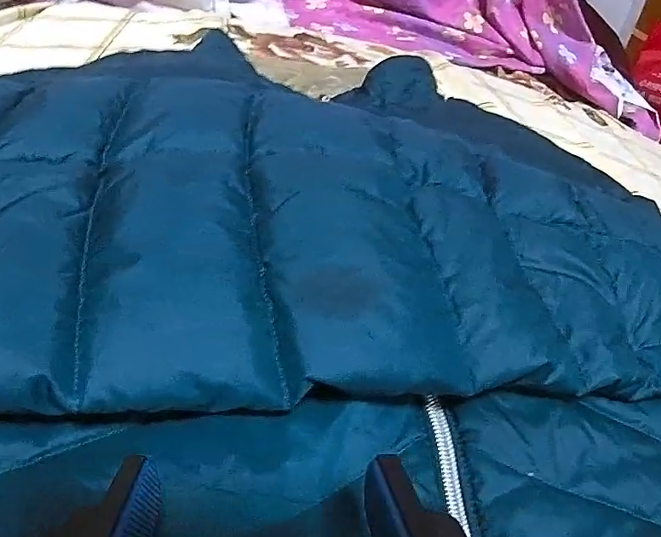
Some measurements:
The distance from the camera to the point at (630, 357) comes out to 20.3 cm.
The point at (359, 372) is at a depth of 15.3 cm.
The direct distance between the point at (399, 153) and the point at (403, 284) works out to 8.9 cm.
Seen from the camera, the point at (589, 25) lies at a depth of 97.3 cm.
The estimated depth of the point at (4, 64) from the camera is 34.7 cm.
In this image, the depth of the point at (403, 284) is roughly 17.5 cm.
